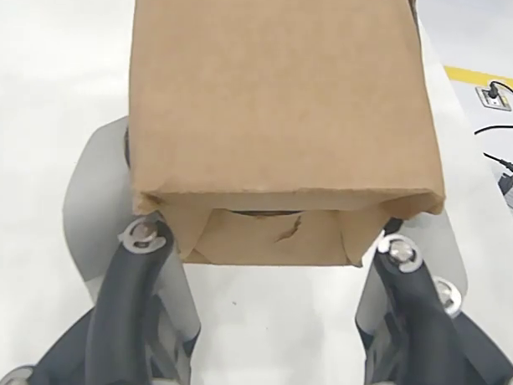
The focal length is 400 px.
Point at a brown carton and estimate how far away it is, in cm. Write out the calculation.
Position in the image: (281, 115)
Endpoints: (130, 87), (424, 87)
Apparent span = 424 - 130 = 294 px
True span ~ 7.3 cm
Depth = focal length * true span / apparent span = 400 * 7.3 / 294 = 9.9 cm
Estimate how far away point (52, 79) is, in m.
0.339
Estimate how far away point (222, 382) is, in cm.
20.8
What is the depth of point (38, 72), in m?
0.341
